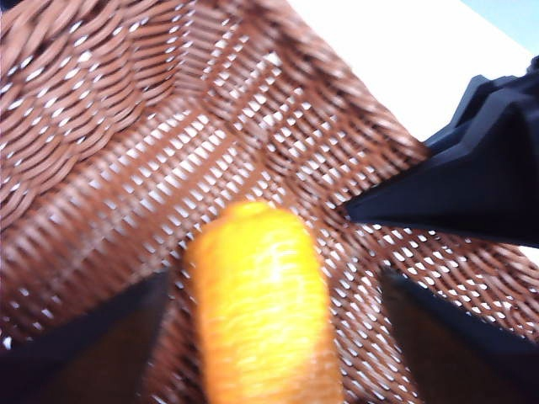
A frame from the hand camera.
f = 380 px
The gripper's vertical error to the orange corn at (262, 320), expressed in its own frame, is 31mm down.
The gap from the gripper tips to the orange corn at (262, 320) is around 37mm.
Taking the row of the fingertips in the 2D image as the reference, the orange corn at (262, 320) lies below it.
